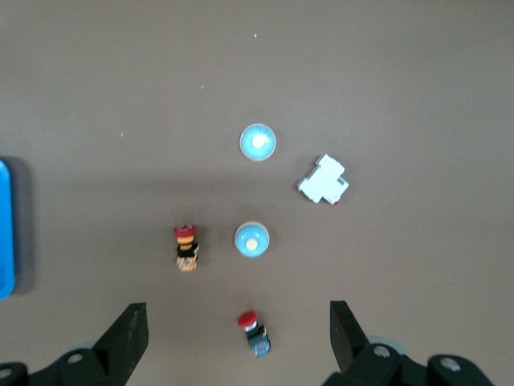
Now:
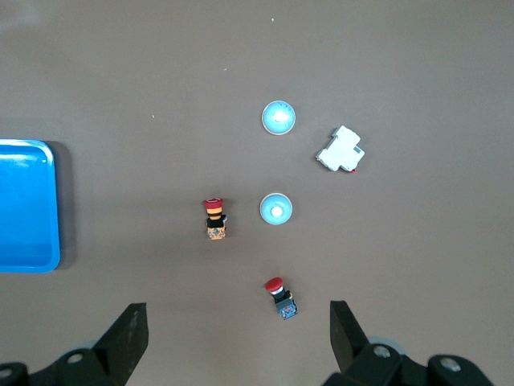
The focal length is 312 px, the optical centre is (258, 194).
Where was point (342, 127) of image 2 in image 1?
[326, 156]
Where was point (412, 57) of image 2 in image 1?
[404, 83]
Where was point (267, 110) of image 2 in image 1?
[245, 134]
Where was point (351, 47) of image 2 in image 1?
[339, 70]
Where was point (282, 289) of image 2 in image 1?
[255, 324]
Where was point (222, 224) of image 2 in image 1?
[193, 254]
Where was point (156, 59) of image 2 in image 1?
[126, 72]
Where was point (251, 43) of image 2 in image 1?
[231, 60]
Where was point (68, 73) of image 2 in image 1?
[29, 83]
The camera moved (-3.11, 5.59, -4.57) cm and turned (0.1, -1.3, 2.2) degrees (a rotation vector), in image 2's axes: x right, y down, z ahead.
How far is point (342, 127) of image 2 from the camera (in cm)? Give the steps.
In image 1: (326, 156)
Lens distortion: small
Without the rotation = (326, 156) rotated by (-0.1, 1.3, -2.2) degrees = (332, 154)
Shift in y = 154 − 127 = 27 px
Pixels from centre = 154 − 194 = -40 px
Depth = (focal length × move down − pixels from centre × move ahead) ÷ shift = (312 × 5.59 − (-40) × (-4.57)) ÷ 27 = (1744.08 − 182.8) ÷ 27 = 1561.28 ÷ 27 = 57.8 cm
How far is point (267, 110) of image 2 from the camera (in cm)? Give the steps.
In image 1: (245, 134)
Lens distortion: small
Without the rotation = (245, 134) rotated by (-0.1, 1.3, -2.2) degrees = (250, 135)
Shift in y = 135 − 110 = 25 px
Pixels from centre = 135 − 194 = -59 px
Depth = (focal length × move down − pixels from centre × move ahead) ÷ shift = (312 × 5.59 − (-59) × (-4.57)) ÷ 25 = (1744.08 − 269.63) ÷ 25 = 1474.45 ÷ 25 = 59.0 cm
